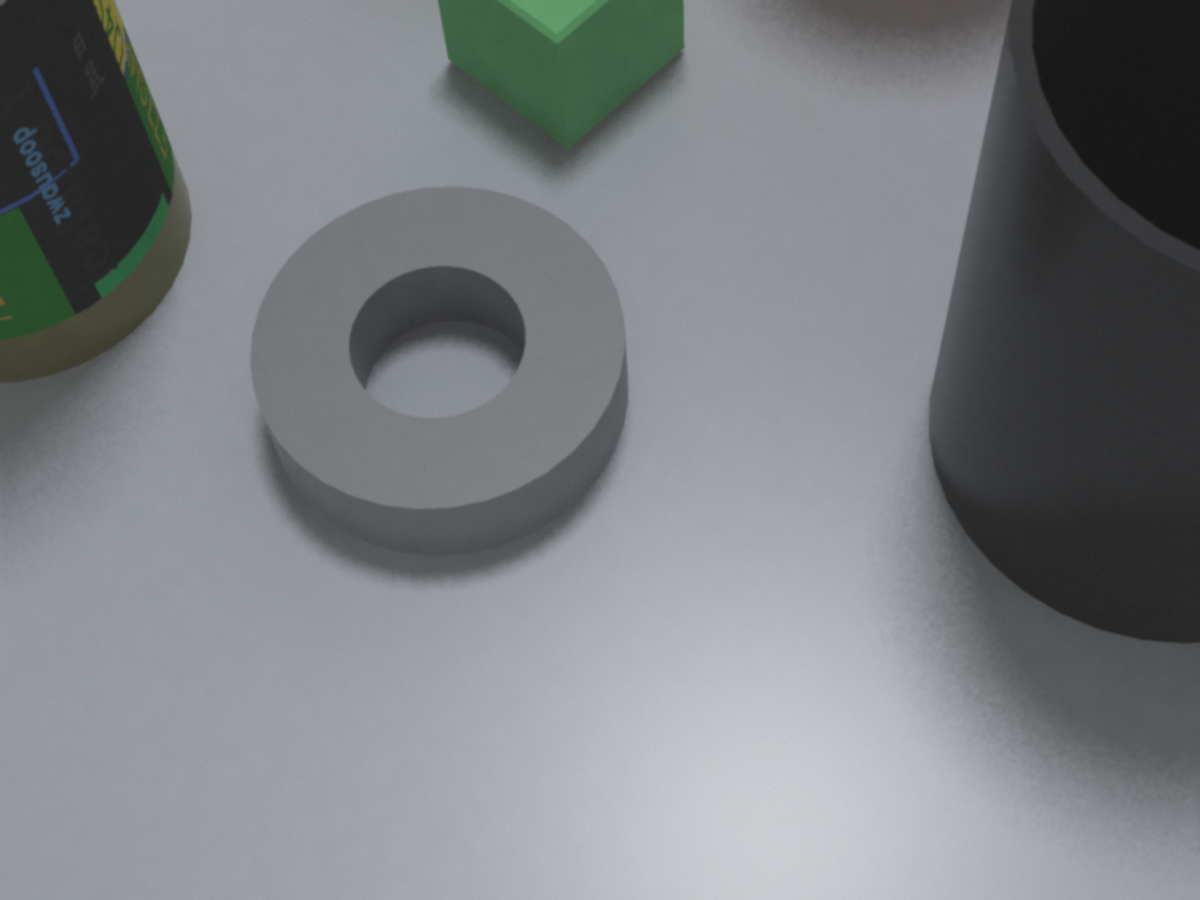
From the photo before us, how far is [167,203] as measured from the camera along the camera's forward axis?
37.2 cm

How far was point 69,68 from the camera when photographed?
0.322 metres

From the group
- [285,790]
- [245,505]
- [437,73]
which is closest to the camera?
[285,790]

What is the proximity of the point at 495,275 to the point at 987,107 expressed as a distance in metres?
0.110

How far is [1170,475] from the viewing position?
289mm

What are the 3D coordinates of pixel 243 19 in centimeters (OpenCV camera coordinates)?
(-7.5, -9.1, 41.4)

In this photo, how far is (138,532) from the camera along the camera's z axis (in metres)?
0.358

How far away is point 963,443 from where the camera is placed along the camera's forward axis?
332mm

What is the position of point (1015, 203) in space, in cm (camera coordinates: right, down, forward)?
(5.8, -3.4, 27.4)

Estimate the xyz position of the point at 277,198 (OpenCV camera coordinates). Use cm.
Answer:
(-6.5, -5.0, 39.2)

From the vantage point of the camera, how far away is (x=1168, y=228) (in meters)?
0.367

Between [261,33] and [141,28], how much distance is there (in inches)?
1.02

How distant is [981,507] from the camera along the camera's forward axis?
1.106 ft

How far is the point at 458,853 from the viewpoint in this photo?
1.072ft

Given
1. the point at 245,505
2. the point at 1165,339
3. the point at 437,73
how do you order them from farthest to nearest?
1. the point at 437,73
2. the point at 245,505
3. the point at 1165,339

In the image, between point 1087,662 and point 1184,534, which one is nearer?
point 1184,534

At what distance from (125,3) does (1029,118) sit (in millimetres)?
230

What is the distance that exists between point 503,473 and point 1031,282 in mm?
102

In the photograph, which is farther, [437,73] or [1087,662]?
[437,73]

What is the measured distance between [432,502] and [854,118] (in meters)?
0.125

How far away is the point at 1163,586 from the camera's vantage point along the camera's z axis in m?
0.319

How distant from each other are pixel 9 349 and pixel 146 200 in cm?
3.8

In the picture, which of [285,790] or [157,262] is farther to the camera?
[157,262]
